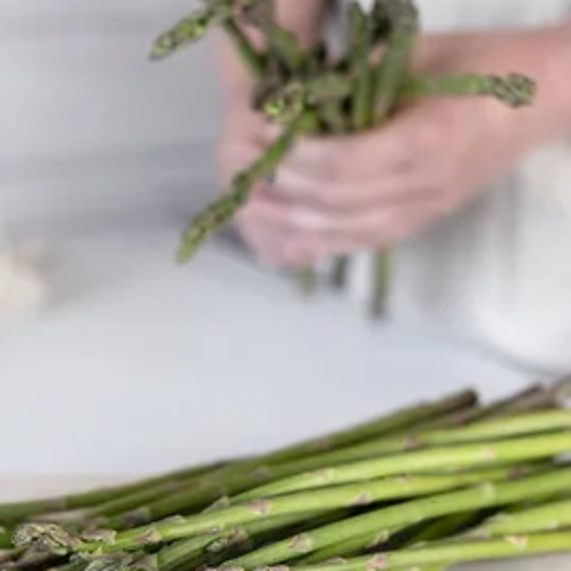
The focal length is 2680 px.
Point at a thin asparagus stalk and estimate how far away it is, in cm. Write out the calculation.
Position in the image: (281, 510)
Opposite edges: (68, 544), (506, 468)
Apparent size = √((506 - 68)² + (544 - 468)²) = 445 px
Actual size ≈ 15.0 cm
Distance from the camera = focal length × actual size / apparent size = 2680 × 15.0 / 445 = 90.3 cm
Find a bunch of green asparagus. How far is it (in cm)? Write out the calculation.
Position in the image: (321, 88)
Opposite edges: (151, 54), (533, 96)
Apparent size = √((533 - 151)² + (96 - 54)²) = 384 px
Actual size ≈ 15.9 cm
Distance from the camera = focal length × actual size / apparent size = 2680 × 15.9 / 384 = 111.0 cm
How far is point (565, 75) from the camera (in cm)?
115.0
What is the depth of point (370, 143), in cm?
113.8
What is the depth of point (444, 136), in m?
1.15
